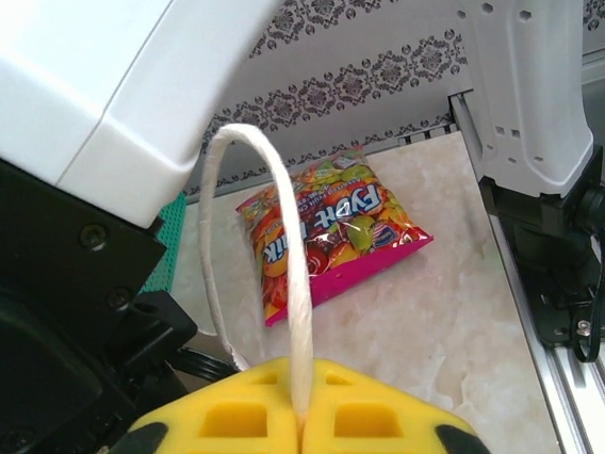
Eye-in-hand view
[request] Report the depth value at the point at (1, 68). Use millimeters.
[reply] 71 mm
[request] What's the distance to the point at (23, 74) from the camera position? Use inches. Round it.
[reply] 3 in
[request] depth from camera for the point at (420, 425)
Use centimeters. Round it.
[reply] 6 cm
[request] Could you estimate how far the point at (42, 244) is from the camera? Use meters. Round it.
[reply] 0.08 m
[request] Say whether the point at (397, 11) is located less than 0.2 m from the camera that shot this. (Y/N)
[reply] N
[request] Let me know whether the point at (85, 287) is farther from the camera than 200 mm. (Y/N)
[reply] N
